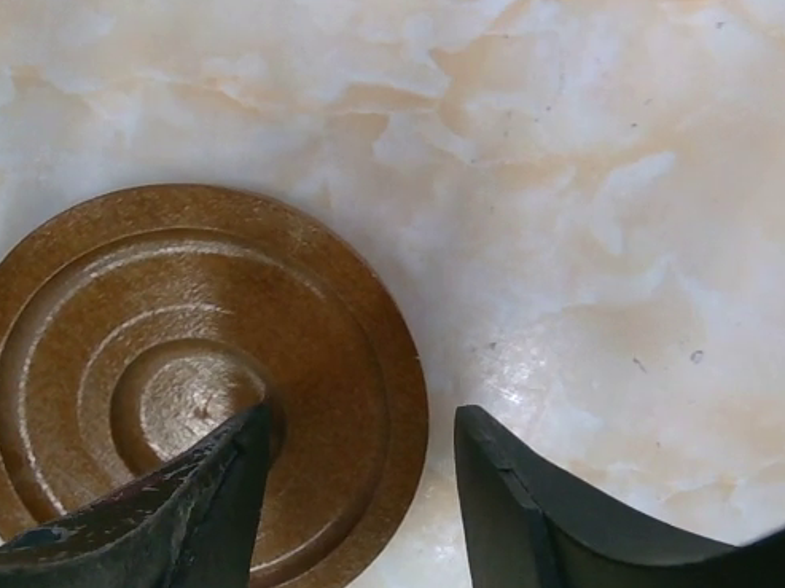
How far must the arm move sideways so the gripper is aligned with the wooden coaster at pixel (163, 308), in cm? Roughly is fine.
4 centimeters to the left.
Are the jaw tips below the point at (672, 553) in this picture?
No.
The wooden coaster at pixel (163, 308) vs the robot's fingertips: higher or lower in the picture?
Higher.
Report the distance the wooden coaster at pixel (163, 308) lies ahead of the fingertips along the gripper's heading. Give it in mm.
About 12 millimeters.
